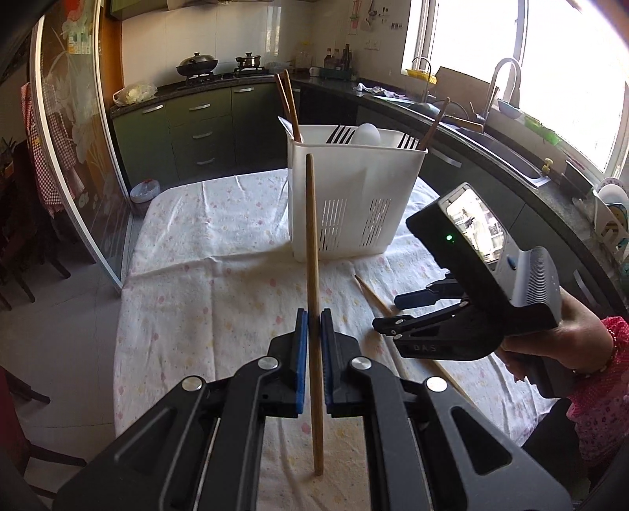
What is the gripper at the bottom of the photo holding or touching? It has a long, thin wooden stick between its jaws.
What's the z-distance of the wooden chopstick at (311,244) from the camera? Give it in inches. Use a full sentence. In this image, the depth of the wooden chopstick at (311,244) is roughly 6.0 in.
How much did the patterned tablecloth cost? I can't tell the price of the tablecloth from a photo.
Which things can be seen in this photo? In view are a table with a floral cloth, a white utensil holder with forks, wooden sticks, a hand holding a black gripper device, a sink with a faucet, a stove with pots, green cabinets, a window and a glass door.
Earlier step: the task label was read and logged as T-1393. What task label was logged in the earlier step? T-1393
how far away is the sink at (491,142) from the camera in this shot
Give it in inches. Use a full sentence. In this image, the depth of the sink at (491,142) is roughly 30.3 in.
